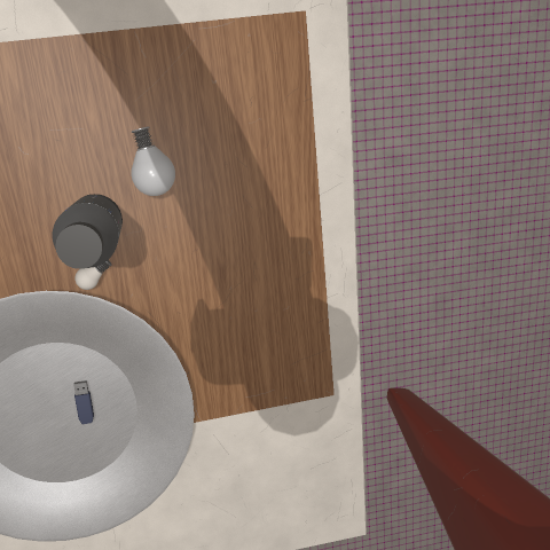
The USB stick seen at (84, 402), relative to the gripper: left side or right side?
left

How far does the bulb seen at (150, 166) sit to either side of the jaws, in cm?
5 cm left

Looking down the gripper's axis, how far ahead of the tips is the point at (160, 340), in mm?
326 mm

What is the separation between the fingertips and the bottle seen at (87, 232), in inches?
9 in

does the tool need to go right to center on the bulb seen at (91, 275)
no

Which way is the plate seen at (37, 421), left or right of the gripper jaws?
left

